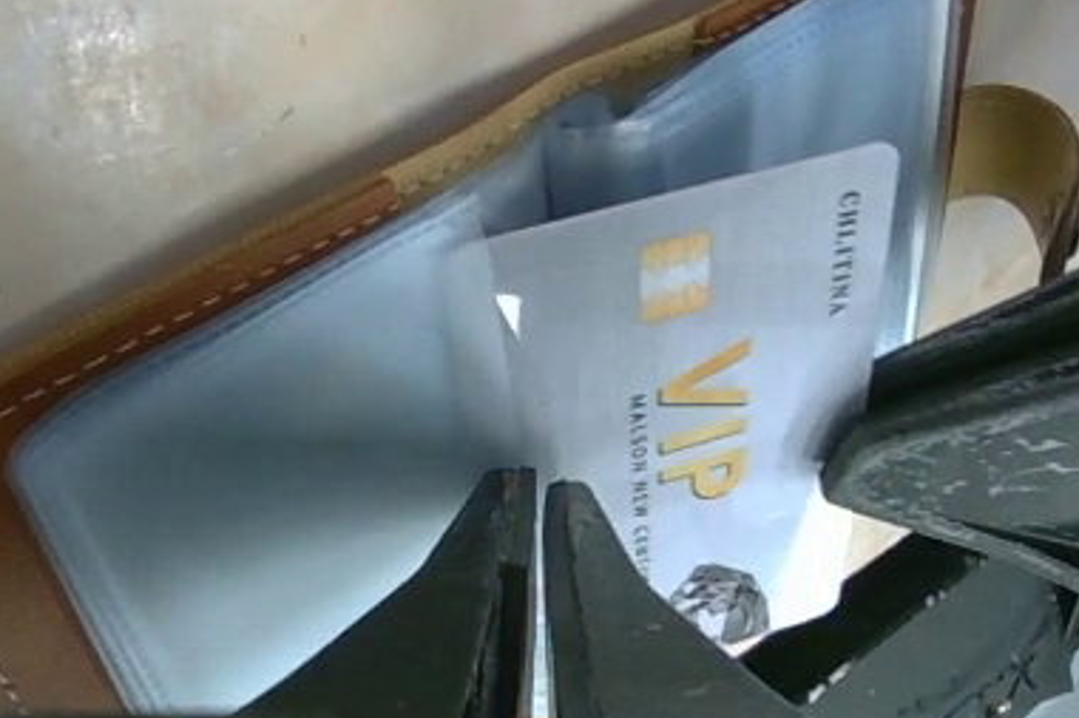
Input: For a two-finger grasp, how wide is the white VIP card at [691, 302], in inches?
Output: 1.8 inches
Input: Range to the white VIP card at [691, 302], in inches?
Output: 5.8 inches
